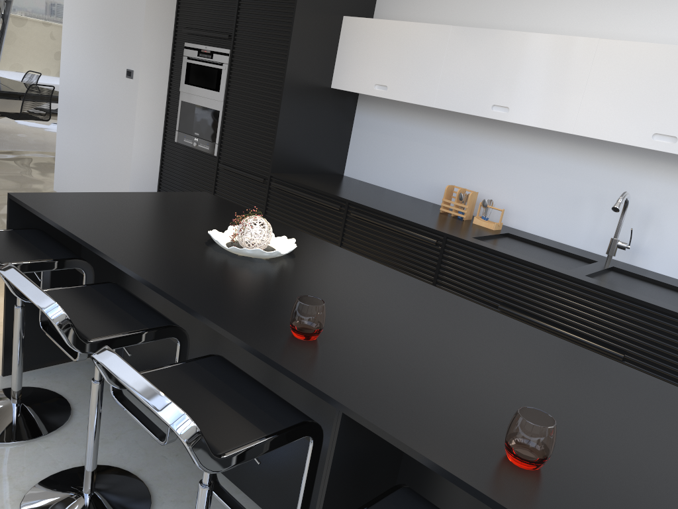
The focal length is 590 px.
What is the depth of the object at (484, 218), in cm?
378.2
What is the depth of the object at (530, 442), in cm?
120.9
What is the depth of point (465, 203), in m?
3.899
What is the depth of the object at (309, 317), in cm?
160.9
